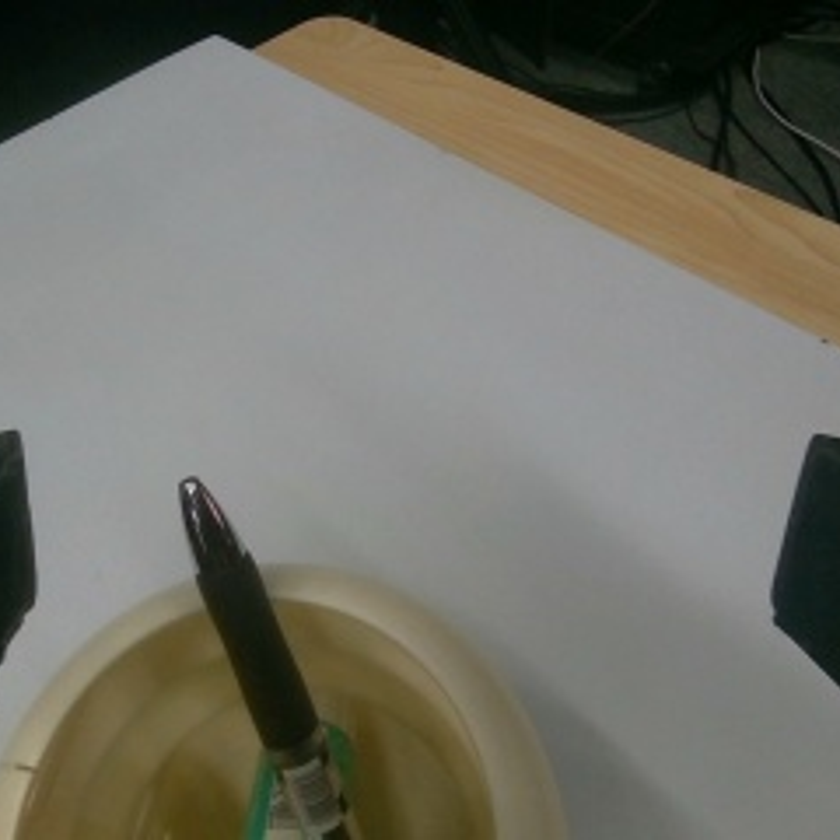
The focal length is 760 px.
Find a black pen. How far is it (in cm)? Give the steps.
Pixel: (281, 708)
Opposite edges: (236, 671), (288, 650)
Span in the image = √((288 − 236)² + (671 − 650)²) = 56 px
Real span ≈ 1.0 cm
Distance = focal length × real span / span in the image = 760 × 1.0 / 56 = 13.6 cm
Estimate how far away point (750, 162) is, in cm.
133.2
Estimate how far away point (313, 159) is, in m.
0.398
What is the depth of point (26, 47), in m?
0.696
